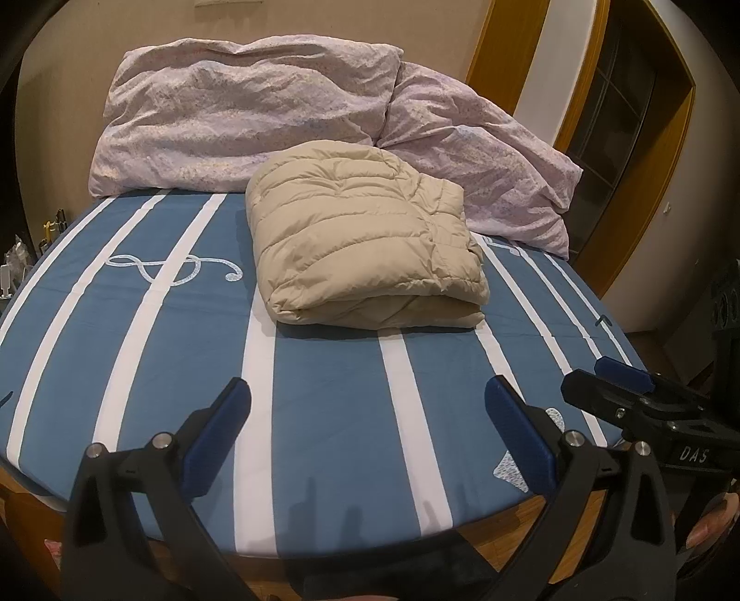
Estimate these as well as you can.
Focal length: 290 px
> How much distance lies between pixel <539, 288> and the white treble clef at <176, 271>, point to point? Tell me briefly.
Straight line: 606 millimeters.
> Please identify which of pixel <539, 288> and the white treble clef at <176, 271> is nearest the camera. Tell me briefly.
I'd say the white treble clef at <176, 271>.
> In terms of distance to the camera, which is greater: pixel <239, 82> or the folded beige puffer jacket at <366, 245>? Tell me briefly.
Pixel <239, 82>, by depth.
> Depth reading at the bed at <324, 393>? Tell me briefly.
Estimated at 235 millimeters.
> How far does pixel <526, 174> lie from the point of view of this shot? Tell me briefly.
I'd estimate 525 millimeters.
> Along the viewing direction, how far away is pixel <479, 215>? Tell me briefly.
582 millimeters.
